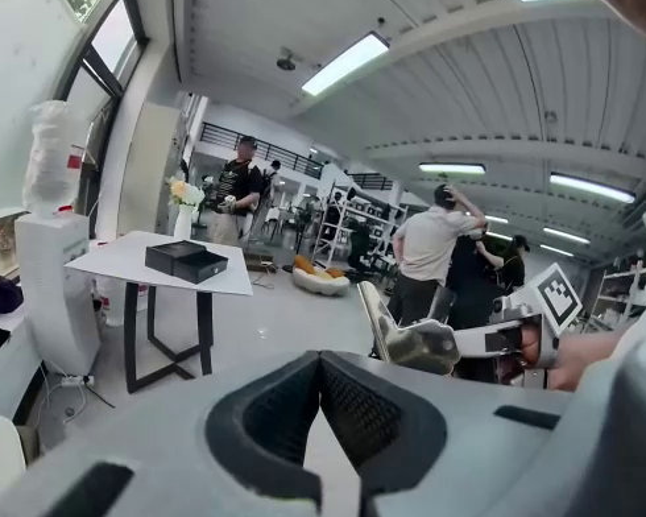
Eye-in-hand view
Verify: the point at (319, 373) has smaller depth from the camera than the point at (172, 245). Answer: Yes.
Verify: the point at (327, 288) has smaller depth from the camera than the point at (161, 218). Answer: No.
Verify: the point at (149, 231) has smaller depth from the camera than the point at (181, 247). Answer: No.
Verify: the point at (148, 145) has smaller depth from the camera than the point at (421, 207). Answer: Yes.
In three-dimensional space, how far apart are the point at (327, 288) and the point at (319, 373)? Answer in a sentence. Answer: It's about 2.84 m.
